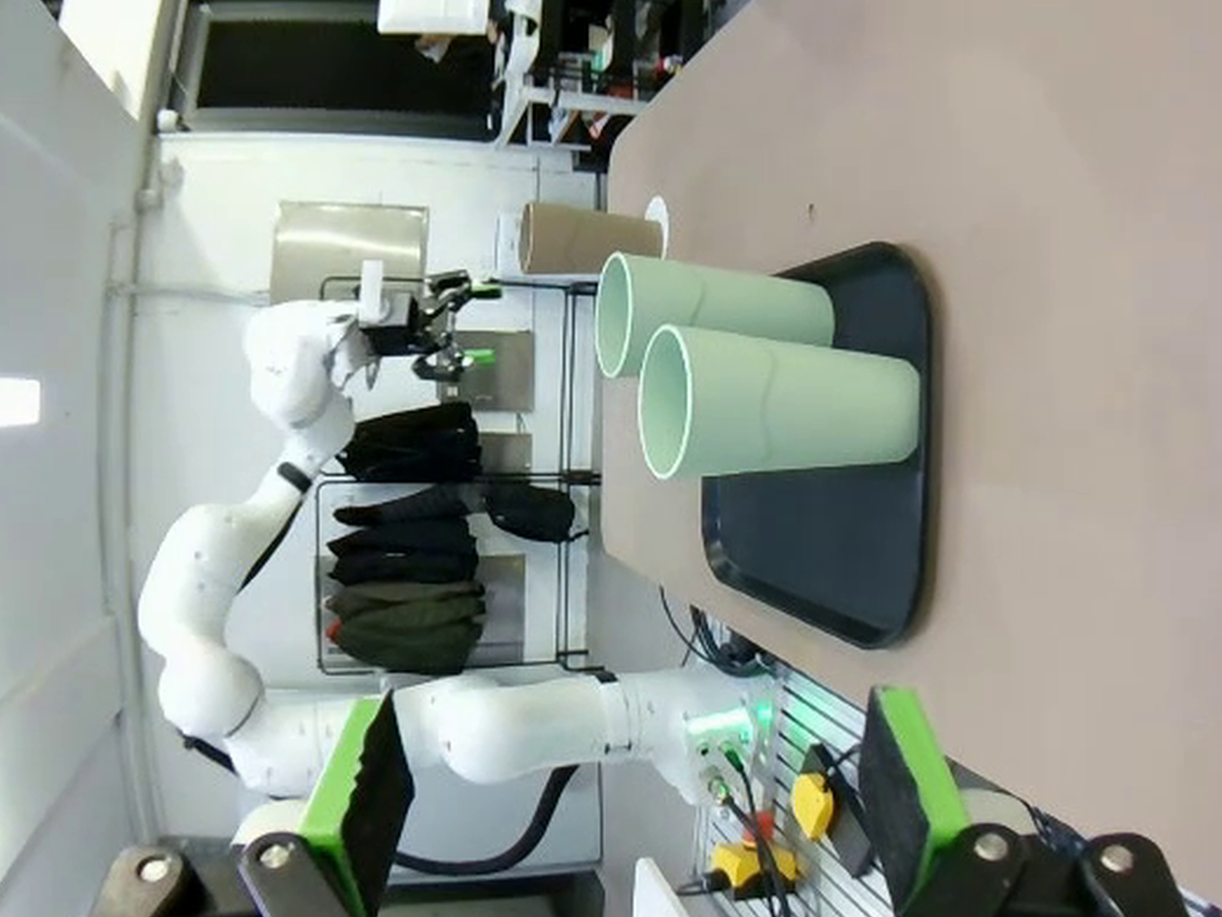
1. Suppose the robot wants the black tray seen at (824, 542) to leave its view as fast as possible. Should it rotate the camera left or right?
left
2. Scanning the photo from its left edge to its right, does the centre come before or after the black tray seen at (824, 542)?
before
